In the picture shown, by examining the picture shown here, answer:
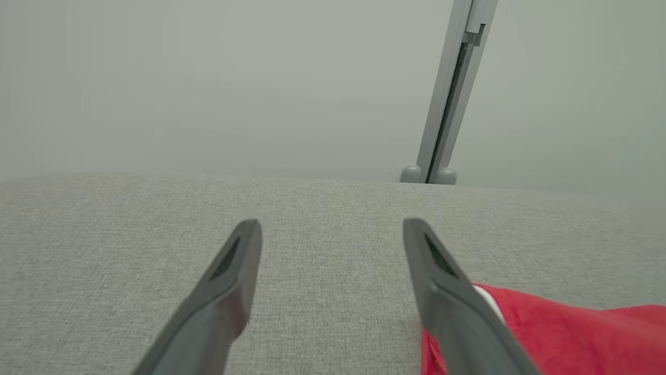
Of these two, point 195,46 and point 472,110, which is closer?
point 195,46

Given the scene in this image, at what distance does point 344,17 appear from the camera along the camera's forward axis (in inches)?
23.10

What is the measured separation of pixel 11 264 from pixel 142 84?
471mm

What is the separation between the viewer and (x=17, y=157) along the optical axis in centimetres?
68.0

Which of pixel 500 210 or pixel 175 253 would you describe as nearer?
pixel 175 253

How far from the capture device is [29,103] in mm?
633

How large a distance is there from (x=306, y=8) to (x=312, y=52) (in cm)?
6.7

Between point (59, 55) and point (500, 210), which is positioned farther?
point (59, 55)

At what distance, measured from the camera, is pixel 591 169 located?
72.4 cm

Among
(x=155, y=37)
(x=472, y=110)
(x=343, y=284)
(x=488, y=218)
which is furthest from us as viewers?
(x=472, y=110)

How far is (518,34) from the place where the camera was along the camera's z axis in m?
0.601

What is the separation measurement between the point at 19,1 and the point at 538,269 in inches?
31.36

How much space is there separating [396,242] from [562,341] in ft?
0.453

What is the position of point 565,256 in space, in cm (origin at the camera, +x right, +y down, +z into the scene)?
(18.6, 5.5, 27.3)

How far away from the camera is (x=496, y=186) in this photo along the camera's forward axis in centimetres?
74.3

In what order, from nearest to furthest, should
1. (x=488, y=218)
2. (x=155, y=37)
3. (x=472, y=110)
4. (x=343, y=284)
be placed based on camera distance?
(x=343, y=284) → (x=488, y=218) → (x=155, y=37) → (x=472, y=110)

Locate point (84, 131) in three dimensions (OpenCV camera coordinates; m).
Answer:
(-0.460, -0.104, 0.662)

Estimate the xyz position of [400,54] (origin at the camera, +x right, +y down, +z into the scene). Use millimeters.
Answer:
(119, -228, 616)

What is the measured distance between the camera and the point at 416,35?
1.976 feet

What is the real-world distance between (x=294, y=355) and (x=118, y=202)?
0.222 metres

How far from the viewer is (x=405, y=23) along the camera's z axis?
0.593 metres

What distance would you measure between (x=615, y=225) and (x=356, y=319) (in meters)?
0.295

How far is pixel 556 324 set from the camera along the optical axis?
0.157 metres
